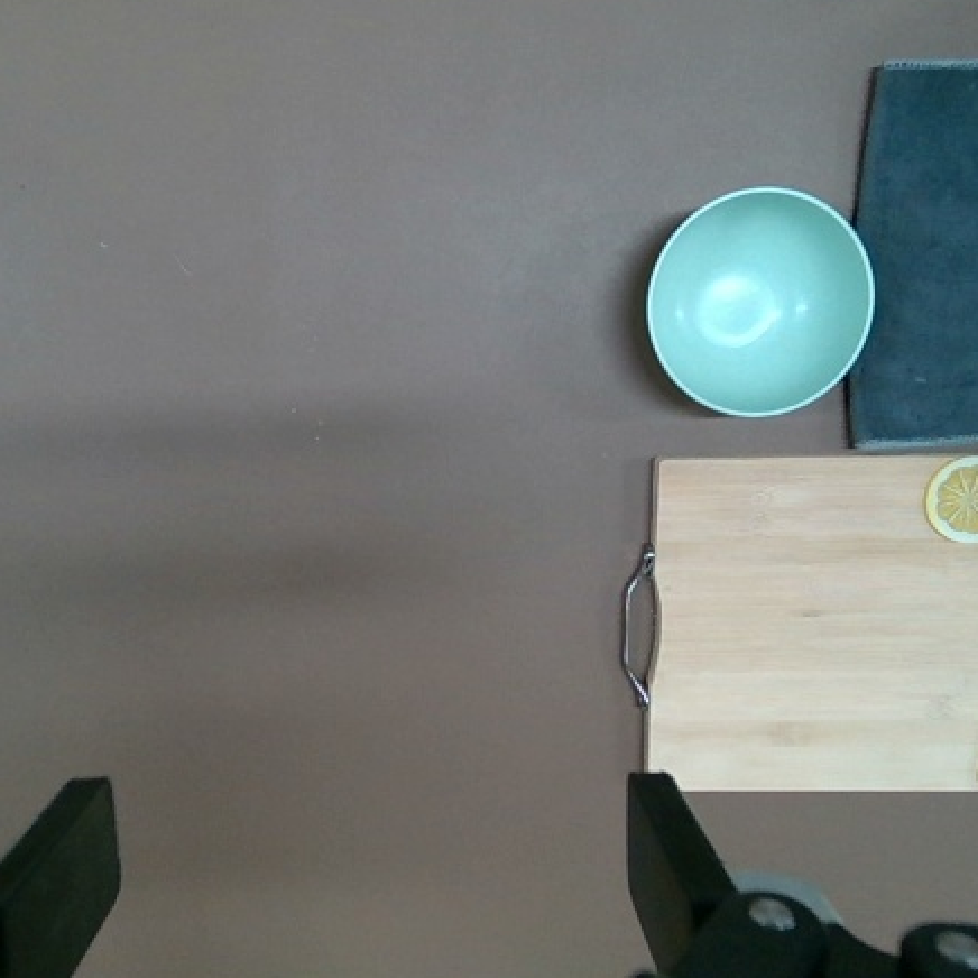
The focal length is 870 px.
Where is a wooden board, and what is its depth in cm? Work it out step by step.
Location: (833, 649)
Endpoints: (894, 787), (896, 455)
Apparent span = sqrt((896 - 894)**2 + (787 - 455)**2) = 332 px
Physical span ~ 23.5 cm
Distance = focal length * physical span / apparent span = 870 * 23.5 / 332 = 61.6 cm
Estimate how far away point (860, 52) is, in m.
0.53
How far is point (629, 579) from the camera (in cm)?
59.1
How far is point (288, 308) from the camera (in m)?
0.57
